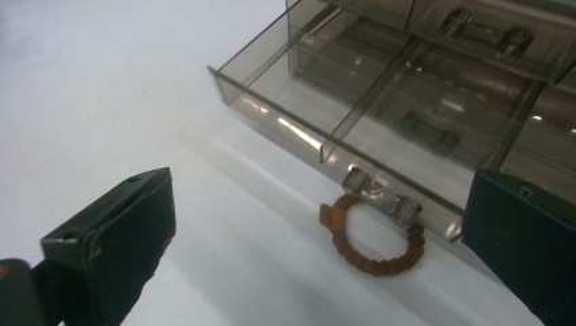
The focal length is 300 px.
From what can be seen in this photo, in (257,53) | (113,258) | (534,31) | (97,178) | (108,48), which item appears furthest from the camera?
(108,48)

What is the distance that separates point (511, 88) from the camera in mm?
141

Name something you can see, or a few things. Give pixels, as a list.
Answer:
- brown beaded bracelet (372, 238)

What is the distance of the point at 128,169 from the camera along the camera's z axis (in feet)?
0.673

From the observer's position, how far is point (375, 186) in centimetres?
13.4

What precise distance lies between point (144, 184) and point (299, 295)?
4.38 inches

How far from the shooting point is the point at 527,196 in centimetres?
7.0

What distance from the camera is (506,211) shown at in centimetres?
7.3

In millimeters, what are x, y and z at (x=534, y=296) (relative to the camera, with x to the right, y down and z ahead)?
(57, 31, 68)

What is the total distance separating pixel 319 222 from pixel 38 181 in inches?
7.73

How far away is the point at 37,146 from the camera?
0.222 metres

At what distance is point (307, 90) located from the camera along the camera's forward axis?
23.6cm

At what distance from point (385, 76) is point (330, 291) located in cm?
12.7

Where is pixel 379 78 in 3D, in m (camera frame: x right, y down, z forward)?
(0.054, -0.049, 0.172)

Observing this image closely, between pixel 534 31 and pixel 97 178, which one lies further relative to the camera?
pixel 97 178

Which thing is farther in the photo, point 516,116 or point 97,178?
point 97,178

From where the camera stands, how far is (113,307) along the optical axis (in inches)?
2.38
